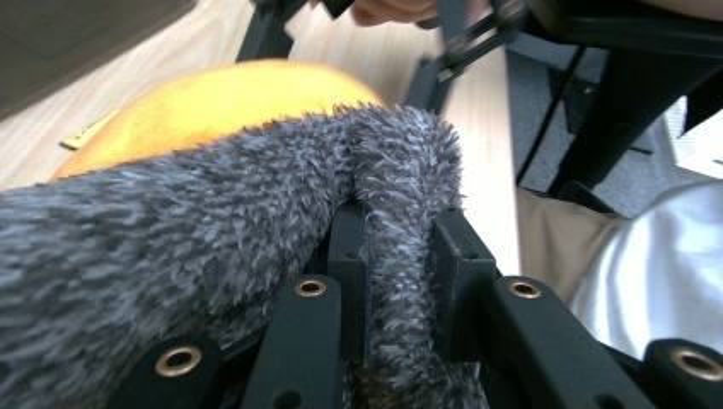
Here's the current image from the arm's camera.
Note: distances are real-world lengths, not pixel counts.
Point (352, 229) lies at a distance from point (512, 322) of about 1.5 in.
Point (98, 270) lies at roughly 2.8 in from the camera.
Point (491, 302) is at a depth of 2.8 in.
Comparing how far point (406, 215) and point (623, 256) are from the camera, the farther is point (623, 256).
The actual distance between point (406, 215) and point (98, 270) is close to 2.6 in.
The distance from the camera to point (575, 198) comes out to 18.6 in.
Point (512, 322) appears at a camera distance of 2.4 in.
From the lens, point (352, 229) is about 3.4 in away.
